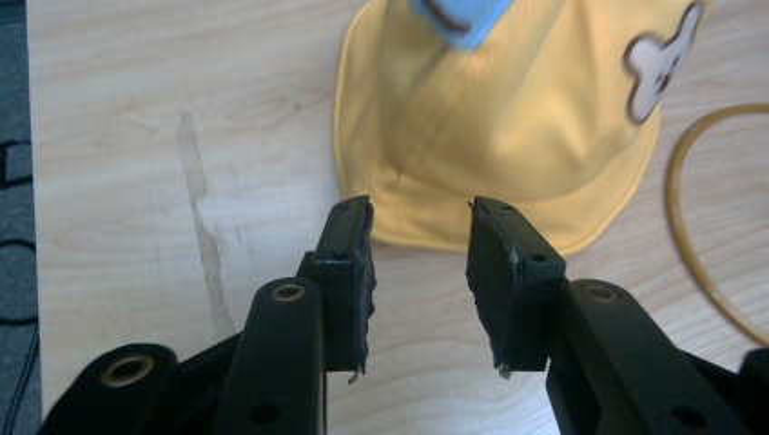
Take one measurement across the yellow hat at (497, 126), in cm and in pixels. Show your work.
Actual size: about 19.1 cm
Edge pixels: (334, 126), (657, 126)
Size in the image = 657 - 334 = 323 px
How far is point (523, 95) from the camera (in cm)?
14.1
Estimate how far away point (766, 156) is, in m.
0.236
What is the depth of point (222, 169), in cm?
21.3
